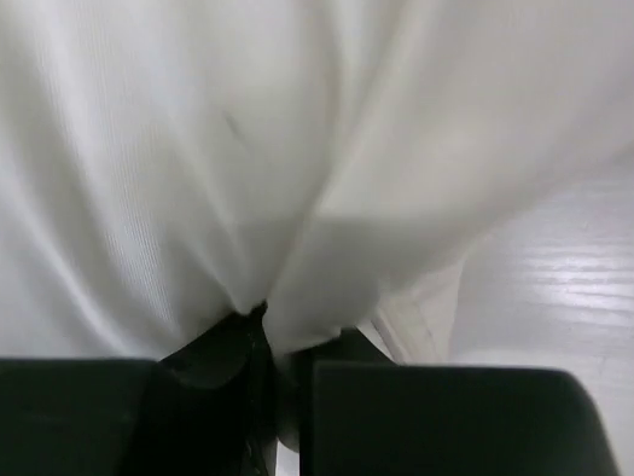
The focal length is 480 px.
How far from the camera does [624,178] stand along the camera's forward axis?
0.169m

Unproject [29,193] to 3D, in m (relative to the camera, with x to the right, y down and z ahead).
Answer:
(-0.109, -0.017, 0.176)

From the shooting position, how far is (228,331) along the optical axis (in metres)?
0.093

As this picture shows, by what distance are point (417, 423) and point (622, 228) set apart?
0.181 meters

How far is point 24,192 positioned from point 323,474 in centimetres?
18.7

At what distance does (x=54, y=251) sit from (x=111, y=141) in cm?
5.2

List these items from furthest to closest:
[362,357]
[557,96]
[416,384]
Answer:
[557,96]
[362,357]
[416,384]

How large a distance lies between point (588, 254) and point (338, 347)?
14.1 centimetres

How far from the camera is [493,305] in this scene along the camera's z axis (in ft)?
0.652

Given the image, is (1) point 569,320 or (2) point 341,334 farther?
(1) point 569,320

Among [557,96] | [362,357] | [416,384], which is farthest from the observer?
[557,96]

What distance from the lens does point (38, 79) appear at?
162mm

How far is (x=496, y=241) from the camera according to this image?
0.617 feet

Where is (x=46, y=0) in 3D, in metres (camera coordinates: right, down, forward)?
(-0.092, -0.080, 0.155)

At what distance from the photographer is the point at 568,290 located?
19.0 centimetres

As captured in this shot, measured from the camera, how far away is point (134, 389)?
33 millimetres

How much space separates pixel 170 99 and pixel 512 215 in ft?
0.427

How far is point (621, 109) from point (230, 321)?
0.147 m

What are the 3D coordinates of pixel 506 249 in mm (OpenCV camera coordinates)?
(75, 4, 189)

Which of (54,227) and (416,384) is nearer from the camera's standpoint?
(416,384)

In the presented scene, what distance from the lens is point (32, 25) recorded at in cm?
15.8

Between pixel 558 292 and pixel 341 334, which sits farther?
pixel 558 292

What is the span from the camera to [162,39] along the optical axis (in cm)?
15.3
